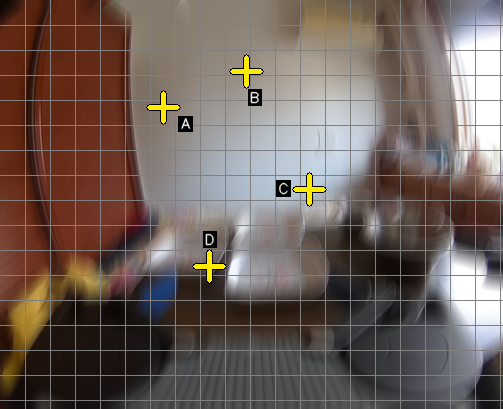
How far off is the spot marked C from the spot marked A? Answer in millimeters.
1684

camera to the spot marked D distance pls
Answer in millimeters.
387

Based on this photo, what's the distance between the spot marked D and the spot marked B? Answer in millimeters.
2150

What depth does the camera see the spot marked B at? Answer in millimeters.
1935

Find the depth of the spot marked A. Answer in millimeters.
2025

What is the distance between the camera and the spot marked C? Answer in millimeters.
2273

